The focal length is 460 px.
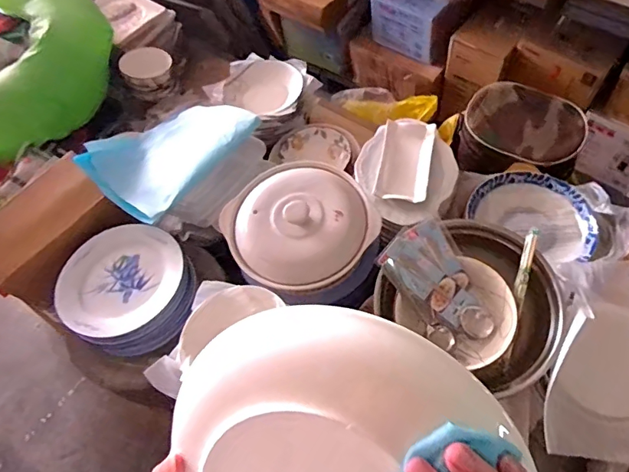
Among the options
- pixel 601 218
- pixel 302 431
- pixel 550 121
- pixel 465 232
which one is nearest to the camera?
pixel 302 431

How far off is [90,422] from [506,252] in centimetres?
169.4

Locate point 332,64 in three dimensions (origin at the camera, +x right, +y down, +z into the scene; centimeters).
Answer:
(8.3, -78.8, 210.7)

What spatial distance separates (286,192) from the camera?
2.464ft

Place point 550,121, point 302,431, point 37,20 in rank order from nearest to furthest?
point 302,431
point 550,121
point 37,20

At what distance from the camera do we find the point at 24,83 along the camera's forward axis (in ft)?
3.532

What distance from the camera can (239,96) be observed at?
3.581ft

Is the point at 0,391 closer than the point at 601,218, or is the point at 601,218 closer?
the point at 601,218

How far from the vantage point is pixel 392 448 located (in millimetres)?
250

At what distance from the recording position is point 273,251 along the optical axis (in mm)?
732

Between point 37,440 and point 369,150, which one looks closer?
point 369,150

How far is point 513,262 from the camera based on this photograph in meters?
0.685

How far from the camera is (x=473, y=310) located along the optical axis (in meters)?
0.683

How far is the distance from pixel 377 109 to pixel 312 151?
325 mm

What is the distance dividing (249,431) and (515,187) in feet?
2.375

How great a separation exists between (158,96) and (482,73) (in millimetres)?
1261

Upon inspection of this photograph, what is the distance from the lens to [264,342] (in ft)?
0.936

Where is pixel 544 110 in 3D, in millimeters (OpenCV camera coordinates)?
(496, -270, 957)

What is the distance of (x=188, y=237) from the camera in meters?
0.914

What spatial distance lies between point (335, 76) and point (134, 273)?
64.19 inches

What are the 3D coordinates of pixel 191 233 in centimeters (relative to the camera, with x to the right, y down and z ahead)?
(-23.9, -0.5, 91.7)

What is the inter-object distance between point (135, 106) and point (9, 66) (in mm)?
249
